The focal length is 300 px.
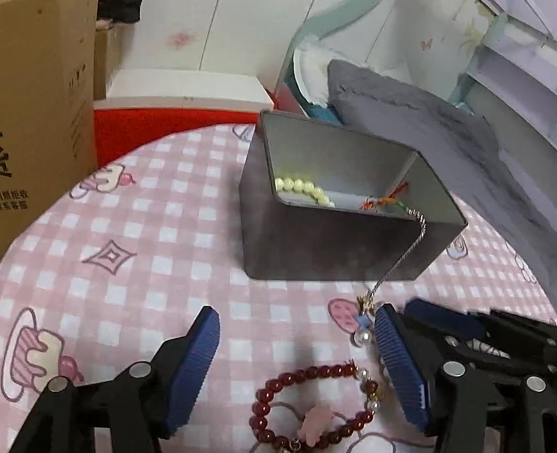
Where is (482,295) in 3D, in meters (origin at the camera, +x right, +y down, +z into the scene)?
(0.194, 0.065, 0.236)

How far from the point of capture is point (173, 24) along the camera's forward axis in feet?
3.202

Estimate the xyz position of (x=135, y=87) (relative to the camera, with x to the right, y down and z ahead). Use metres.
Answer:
(-0.527, -0.503, 0.932)

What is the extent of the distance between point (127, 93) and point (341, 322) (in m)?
1.051

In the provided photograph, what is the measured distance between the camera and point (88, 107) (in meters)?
0.719

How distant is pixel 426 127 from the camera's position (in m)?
1.085

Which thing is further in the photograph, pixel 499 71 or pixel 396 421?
pixel 499 71

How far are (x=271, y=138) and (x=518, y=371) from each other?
0.211 meters

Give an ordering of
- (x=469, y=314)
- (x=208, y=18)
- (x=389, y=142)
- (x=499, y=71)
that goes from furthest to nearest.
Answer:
(x=499, y=71), (x=208, y=18), (x=389, y=142), (x=469, y=314)

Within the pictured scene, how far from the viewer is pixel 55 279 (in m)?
0.140

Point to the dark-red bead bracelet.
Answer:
(314, 409)

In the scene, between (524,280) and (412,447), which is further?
(524,280)

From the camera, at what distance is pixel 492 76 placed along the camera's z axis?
1315 millimetres

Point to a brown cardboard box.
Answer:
(17,102)

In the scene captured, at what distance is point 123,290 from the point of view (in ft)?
0.500

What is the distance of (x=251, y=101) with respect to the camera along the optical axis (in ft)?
3.466

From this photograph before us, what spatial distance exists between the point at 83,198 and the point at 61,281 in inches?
2.70

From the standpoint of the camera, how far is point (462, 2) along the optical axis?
1.068 meters

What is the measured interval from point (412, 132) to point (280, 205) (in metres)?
1.042
